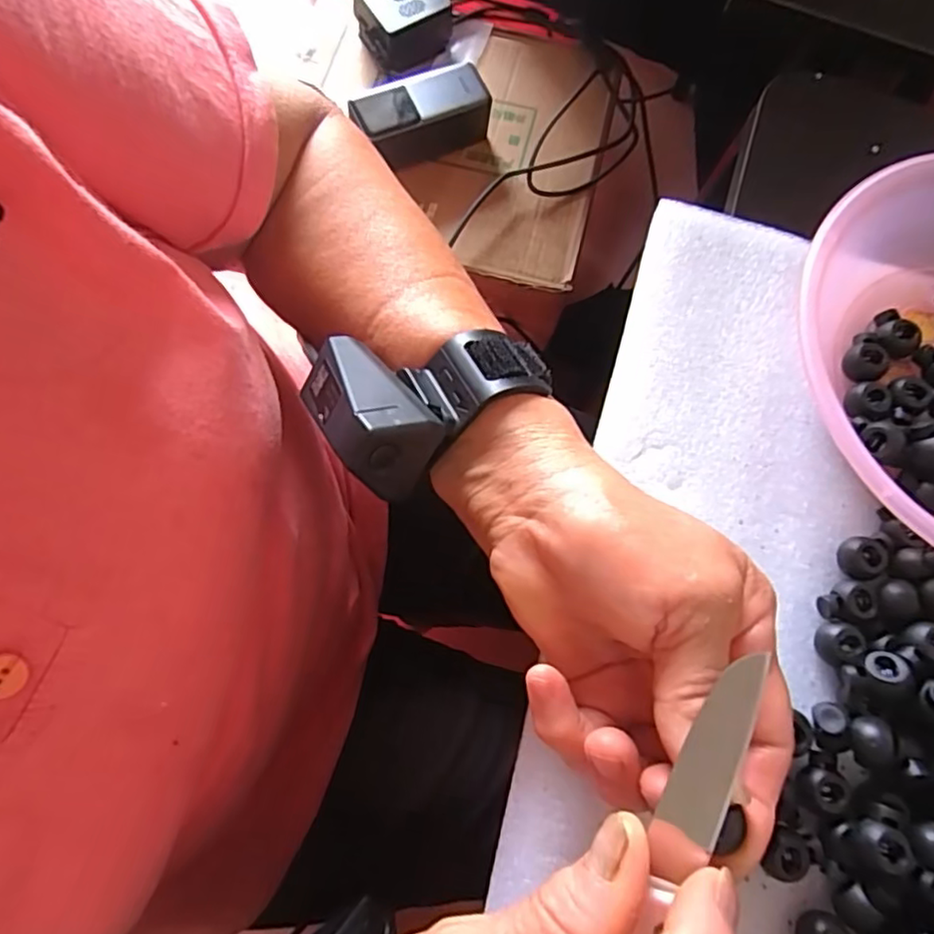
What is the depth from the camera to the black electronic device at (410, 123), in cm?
61.3
